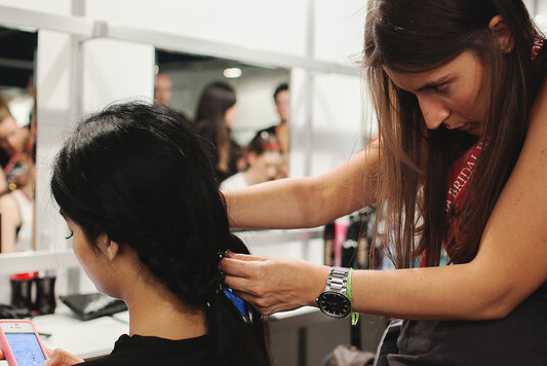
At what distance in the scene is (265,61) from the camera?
8.23 ft

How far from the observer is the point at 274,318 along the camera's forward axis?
2.07m

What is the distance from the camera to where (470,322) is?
107cm

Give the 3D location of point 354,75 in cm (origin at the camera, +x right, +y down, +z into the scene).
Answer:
(41, -55, 302)

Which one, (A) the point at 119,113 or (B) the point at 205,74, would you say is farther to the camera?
(B) the point at 205,74

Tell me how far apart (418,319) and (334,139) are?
7.45 ft

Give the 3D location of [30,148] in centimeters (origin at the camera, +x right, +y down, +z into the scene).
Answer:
(-83, -12, 208)

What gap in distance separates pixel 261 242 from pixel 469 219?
5.42 ft

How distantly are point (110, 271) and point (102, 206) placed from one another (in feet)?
0.51

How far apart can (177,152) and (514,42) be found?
2.03ft

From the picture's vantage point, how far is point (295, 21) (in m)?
3.01

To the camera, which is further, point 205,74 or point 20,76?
point 205,74

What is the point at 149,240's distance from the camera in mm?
1022

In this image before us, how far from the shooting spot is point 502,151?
105 cm

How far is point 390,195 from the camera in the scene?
4.21 ft

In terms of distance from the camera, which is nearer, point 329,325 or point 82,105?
point 82,105

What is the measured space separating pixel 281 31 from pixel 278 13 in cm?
9

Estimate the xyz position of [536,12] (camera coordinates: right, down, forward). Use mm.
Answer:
(1973, -1276, 4377)

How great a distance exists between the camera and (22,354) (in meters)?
1.21

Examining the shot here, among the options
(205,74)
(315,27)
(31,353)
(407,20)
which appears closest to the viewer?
(407,20)

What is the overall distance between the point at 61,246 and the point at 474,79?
5.43 feet

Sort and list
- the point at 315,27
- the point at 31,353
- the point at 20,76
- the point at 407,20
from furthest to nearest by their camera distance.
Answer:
the point at 315,27 > the point at 20,76 > the point at 31,353 > the point at 407,20

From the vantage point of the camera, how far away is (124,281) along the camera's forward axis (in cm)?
109
